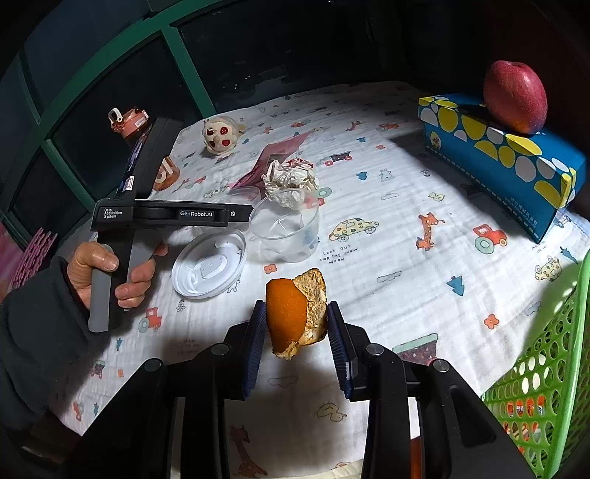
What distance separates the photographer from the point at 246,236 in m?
0.262

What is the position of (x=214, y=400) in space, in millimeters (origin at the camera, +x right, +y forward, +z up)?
(-23, 52, -43)

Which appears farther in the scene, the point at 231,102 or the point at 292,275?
the point at 231,102

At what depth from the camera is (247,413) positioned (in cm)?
13.4

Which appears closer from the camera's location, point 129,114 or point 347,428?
point 347,428

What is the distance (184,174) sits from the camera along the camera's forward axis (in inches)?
18.29

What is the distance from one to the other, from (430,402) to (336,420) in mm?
90

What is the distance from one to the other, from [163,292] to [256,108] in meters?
0.577

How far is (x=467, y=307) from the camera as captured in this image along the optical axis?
5.23 inches

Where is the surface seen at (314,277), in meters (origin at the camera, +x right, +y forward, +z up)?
(0.011, 0.125, -0.015)

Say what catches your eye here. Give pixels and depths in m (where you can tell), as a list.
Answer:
- orange bottle (130, 125): 0.323 m
- blue tissue box (505, 158)
- paper ball (291, 181): 0.234 m
- clear cup (286, 228)
- green perforated basket (546, 387)
- wrapper (273, 158): 0.250 m

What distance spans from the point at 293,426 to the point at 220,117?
1.761 feet

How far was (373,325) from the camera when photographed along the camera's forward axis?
15.4 cm

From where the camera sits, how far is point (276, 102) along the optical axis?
0.572 metres

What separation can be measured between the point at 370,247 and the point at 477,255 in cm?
10.4

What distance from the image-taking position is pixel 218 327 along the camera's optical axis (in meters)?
0.194

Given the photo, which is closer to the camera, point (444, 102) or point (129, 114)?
point (444, 102)

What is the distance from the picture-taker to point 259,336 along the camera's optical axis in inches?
3.87
